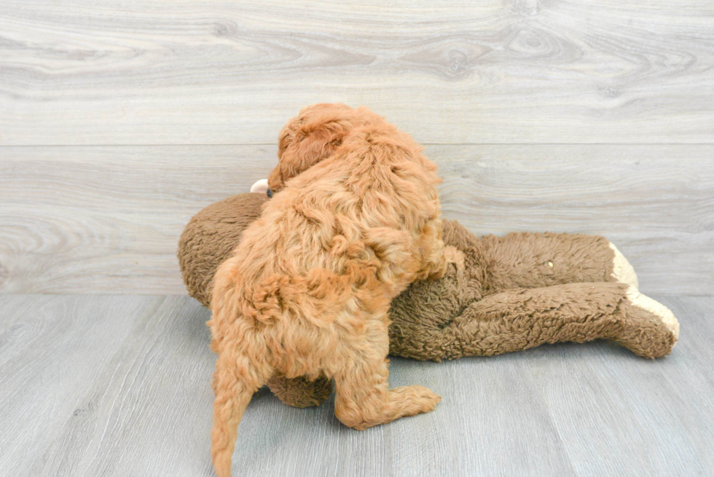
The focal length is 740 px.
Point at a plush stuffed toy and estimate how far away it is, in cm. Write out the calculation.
Pixel: (473, 293)
Edge pixels: (181, 267), (669, 311)
Apparent size = sqrt((669 - 181)^2 + (311 - 267)^2) = 490 px
True size: about 50.0 cm
Depth = focal length * true size / apparent size = 740 * 50.0 / 490 = 75.5 cm
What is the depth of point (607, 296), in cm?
74.8
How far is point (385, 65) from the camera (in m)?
0.80
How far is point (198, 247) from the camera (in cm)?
77.0
